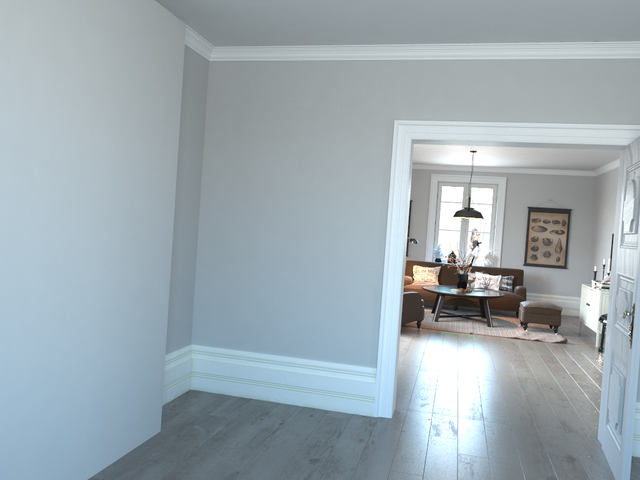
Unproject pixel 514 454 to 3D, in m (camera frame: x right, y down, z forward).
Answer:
(1.26, 1.41, 3.59)

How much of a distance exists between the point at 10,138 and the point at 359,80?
2602 mm

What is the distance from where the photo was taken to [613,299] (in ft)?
12.4

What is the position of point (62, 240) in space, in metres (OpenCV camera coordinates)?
(-1.19, 0.02, 2.56)

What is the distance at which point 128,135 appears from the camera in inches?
118

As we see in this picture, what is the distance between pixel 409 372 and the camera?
5.46 metres

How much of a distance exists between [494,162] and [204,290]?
7.13 m

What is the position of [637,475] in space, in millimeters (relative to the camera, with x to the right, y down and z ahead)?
(1938, 1460, 3379)

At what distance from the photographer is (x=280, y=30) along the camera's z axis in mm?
3890

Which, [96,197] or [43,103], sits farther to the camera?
[96,197]

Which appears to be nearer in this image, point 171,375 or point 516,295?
point 171,375

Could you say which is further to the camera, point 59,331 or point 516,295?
point 516,295

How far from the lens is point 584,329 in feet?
29.2

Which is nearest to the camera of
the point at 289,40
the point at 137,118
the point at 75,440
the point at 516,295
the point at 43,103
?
the point at 43,103

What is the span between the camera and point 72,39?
252 centimetres

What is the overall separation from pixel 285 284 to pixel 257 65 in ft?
5.71

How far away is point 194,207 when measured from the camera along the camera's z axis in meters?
4.39

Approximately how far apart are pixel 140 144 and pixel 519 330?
6795mm

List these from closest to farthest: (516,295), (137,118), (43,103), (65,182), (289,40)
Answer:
(43,103)
(65,182)
(137,118)
(289,40)
(516,295)

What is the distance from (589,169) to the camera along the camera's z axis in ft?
33.1

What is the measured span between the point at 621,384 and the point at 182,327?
307 centimetres

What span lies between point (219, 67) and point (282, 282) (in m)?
1.79

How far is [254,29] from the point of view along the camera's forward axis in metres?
3.90
